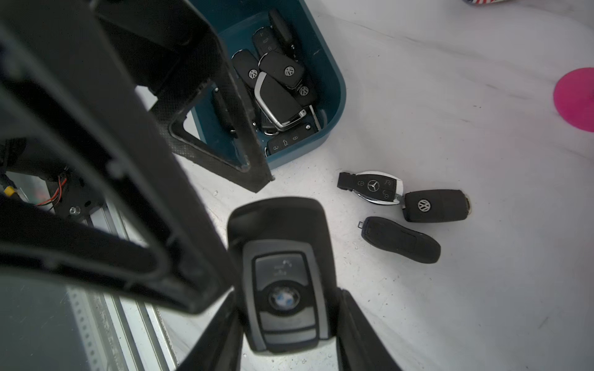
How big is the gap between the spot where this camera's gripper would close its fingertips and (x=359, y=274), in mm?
184

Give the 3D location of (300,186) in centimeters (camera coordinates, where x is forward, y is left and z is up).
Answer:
(27.9, -1.4, -0.2)

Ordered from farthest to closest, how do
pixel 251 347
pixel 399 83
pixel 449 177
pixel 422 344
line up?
pixel 399 83
pixel 449 177
pixel 422 344
pixel 251 347

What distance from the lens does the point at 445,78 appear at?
0.917ft

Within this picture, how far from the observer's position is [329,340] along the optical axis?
0.081 m

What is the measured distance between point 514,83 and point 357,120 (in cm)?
20.4

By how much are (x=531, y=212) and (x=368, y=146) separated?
0.639 feet

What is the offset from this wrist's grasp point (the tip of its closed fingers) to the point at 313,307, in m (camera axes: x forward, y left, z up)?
(-0.015, -0.009, 0.006)

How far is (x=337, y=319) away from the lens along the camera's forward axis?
0.284ft

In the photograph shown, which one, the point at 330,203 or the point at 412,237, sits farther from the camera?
the point at 330,203

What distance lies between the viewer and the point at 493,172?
25.5 cm

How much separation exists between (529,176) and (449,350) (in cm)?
21.2

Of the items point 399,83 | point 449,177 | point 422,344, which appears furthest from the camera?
point 399,83

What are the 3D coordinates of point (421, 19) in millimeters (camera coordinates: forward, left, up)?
(297, -188, 222)

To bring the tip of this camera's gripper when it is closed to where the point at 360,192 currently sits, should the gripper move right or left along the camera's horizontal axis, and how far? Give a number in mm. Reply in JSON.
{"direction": "right", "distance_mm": 86}

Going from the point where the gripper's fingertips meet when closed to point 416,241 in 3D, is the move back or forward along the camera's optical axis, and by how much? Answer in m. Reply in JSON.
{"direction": "forward", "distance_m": 0.137}

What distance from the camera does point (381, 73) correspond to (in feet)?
0.954

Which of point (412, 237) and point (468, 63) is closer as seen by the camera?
point (412, 237)

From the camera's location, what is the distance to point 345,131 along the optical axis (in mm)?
284

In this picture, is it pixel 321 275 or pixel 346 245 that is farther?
pixel 346 245

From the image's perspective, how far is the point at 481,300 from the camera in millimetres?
228

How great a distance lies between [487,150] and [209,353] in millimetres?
348

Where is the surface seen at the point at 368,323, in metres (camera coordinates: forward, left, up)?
(0.074, -0.028, -0.046)

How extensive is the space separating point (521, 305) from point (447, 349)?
90mm

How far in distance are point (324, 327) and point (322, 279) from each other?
17 millimetres

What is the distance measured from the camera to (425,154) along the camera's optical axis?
0.876 ft

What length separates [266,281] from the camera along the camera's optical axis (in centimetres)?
8.1
